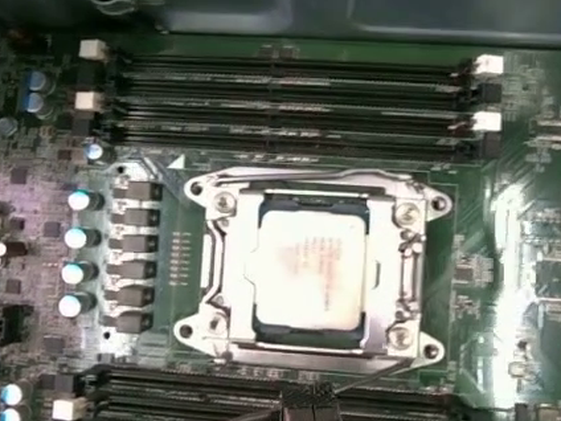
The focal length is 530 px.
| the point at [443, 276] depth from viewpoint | 8 inches |
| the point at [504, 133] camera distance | 8 inches |
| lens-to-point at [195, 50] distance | 8 inches |
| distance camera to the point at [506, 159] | 8 inches |
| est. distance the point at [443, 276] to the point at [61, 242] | 6 inches |
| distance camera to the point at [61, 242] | 8 inches |
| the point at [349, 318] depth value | 8 inches |
